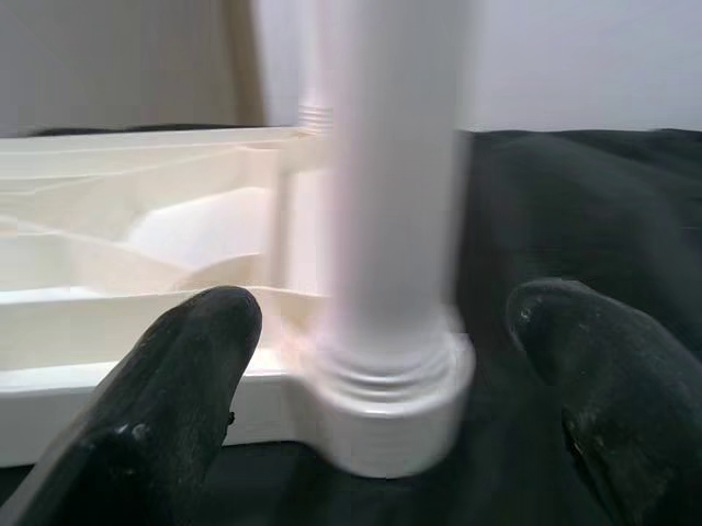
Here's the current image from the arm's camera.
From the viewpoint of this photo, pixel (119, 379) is 0.065 m away.
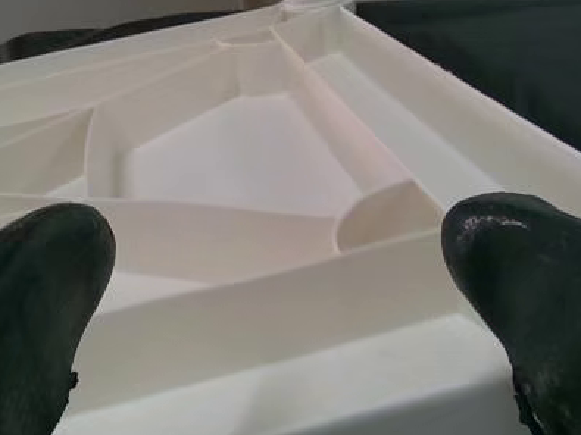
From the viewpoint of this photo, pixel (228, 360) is 0.147 m away.
